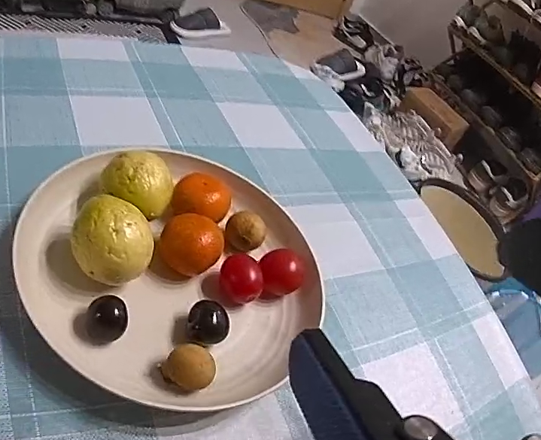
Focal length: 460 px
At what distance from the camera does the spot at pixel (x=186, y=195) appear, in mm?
~302 millimetres

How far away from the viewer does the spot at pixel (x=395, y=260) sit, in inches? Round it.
~16 inches

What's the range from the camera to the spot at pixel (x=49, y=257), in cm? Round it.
~25 centimetres

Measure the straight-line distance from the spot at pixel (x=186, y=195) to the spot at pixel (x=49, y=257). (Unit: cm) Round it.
~10 centimetres

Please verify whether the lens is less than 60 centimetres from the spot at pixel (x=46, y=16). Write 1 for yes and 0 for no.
0

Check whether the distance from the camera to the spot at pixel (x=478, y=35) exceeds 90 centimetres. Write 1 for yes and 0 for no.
1

